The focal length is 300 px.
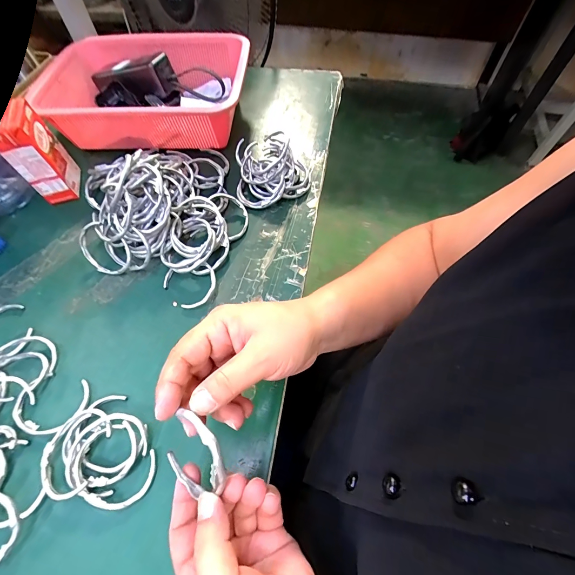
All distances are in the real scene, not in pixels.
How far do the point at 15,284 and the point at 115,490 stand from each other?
0.898ft

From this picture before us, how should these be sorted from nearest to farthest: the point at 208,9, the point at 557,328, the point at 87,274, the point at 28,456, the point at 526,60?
the point at 557,328 → the point at 28,456 → the point at 87,274 → the point at 208,9 → the point at 526,60

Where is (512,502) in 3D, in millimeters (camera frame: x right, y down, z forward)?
(96, 92, 130)

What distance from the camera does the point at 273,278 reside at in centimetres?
35.6

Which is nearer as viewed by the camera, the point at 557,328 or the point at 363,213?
the point at 557,328

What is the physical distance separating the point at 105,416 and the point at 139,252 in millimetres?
188

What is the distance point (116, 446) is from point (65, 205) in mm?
341

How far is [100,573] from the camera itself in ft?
0.753

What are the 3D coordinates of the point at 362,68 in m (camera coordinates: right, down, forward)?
(0.465, -1.362, 1.888)

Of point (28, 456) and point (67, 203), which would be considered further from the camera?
point (67, 203)

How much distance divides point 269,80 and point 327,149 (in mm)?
215

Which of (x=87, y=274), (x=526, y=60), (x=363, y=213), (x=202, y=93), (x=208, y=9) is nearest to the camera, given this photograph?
(x=87, y=274)

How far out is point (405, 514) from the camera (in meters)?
0.160

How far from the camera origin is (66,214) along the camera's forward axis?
0.419 metres

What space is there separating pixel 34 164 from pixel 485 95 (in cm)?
257.5

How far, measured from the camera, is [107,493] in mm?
252

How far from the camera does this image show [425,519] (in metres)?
0.150

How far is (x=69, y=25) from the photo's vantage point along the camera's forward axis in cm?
48.5

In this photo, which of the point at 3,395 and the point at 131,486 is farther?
the point at 3,395

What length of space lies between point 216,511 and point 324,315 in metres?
0.140

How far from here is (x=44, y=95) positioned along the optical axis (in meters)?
0.437

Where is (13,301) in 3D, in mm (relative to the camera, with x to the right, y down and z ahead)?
(-316, 17, 351)

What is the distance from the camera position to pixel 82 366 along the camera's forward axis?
0.310m
